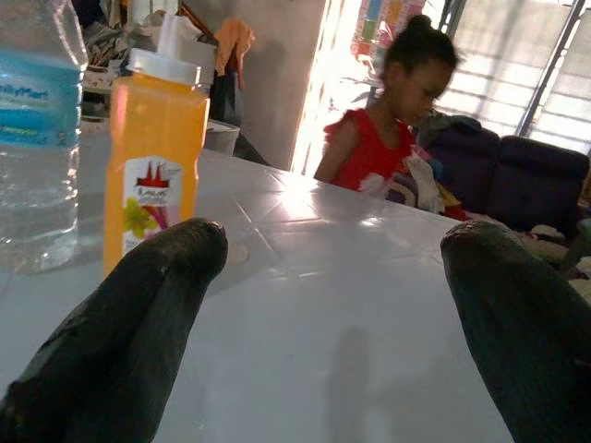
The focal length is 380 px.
Query: Range to the spot at x=185, y=152?
Result: about 21.7 cm
Query: Where along the depth axis is the orange bottle at x=152, y=171, counting from the camera?
Result: about 21.2 cm
Query: Need depth of the spot at x=142, y=334 from the camera.
Result: about 6.2 cm
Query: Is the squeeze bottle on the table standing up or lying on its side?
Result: Standing upright
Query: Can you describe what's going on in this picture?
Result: Two dark gripper fingers reach over a shiny, light-coloured tabletop, with a clear plastic bottle and a bottle of orange liquid standing at the left. Behind the table, a child in a red top with hair tied up in a bun is looking down. The room behind looks cluttered, with a dark purple seat, scattered cloth and bright light coming through the windows.
Query: In three-dimensional space, how far apart are the orange bottle at x=152, y=171 and the spot at x=142, y=334?
Result: about 16.7 cm
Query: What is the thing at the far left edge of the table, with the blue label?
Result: A clear plastic bottle
